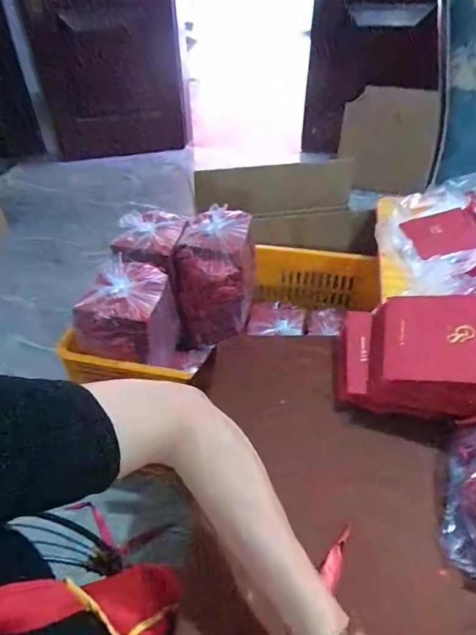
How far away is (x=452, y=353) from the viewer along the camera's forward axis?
1.604 feet

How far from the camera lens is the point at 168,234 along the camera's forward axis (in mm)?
1012

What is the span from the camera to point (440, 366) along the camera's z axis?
0.481 m

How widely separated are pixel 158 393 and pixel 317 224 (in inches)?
38.62

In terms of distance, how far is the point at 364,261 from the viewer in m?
1.086

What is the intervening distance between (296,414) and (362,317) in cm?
17.2

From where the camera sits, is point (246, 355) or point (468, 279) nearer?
point (246, 355)

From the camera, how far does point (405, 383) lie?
1.604 ft

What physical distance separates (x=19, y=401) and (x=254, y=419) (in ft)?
1.182

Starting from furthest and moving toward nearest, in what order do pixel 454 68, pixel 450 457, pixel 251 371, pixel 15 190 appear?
pixel 15 190 → pixel 454 68 → pixel 251 371 → pixel 450 457

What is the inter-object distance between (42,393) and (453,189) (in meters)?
1.154

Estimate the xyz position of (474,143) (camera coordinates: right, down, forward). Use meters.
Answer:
(0.644, -0.473, 1.129)

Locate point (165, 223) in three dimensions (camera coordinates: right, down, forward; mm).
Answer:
(-175, -227, 1005)

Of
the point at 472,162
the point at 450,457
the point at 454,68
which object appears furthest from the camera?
the point at 472,162

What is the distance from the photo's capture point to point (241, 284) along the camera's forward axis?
3.179 feet

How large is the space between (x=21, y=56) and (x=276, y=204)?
1482 mm

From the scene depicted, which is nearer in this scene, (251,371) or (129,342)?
(251,371)

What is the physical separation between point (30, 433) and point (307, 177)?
5.058 ft

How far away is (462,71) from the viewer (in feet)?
3.297

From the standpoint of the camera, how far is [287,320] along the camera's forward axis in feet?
3.667

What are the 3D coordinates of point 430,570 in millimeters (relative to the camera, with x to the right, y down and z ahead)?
(193, 254, 416)

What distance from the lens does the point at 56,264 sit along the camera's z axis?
187.4 cm

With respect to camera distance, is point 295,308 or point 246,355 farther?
point 295,308
